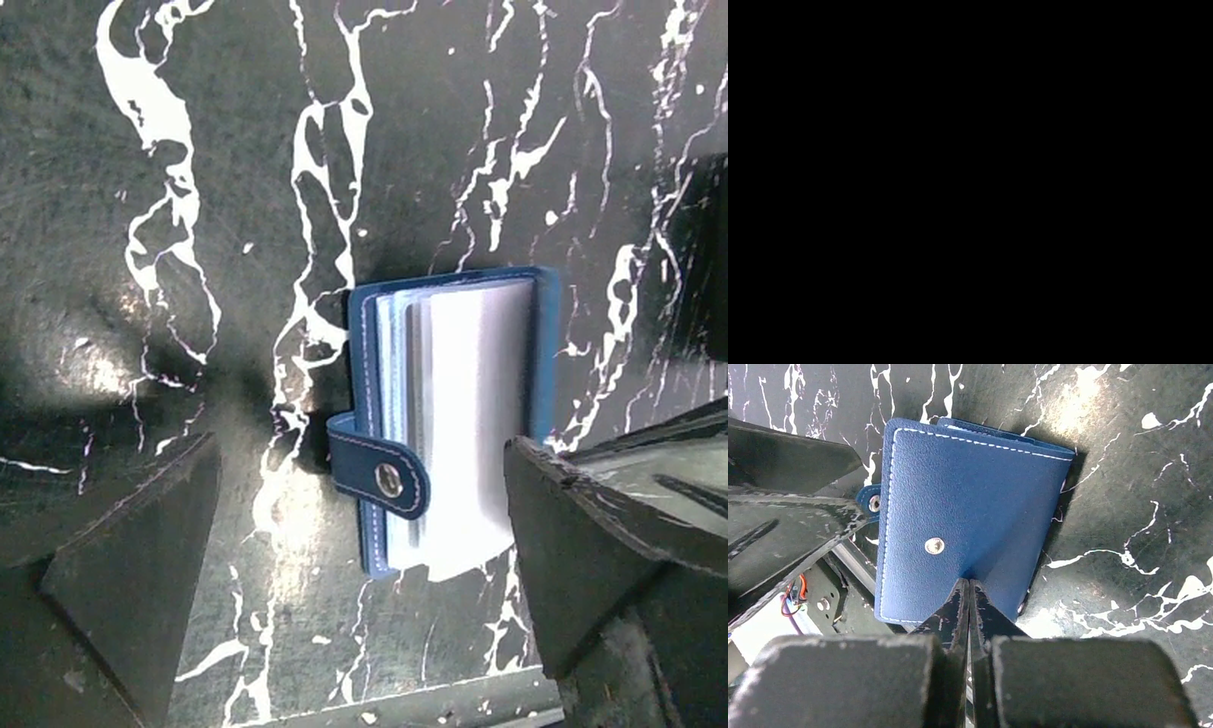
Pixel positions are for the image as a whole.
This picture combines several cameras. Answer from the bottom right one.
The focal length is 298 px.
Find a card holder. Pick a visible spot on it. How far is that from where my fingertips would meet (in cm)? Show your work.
Where the fingertips would meet: at (970, 587), depth ≈ 14.9 cm
Card holder: at (970, 493), depth ≈ 12.7 cm
Ahead = object depth - fingertip depth = 12.7 - 14.9 = -2.2 cm
Right of the fingertips ≈ 0.1 cm
Down from the fingertips ≈ -4.3 cm
Distance = sqrt(ahead^2 + right^2 + down^2) = sqrt((-2.2)^2 + 0.1^2 + (-4.3)^2) = 4.8 cm
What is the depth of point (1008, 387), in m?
0.141
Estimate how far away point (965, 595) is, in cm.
12.0
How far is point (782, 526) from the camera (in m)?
0.120
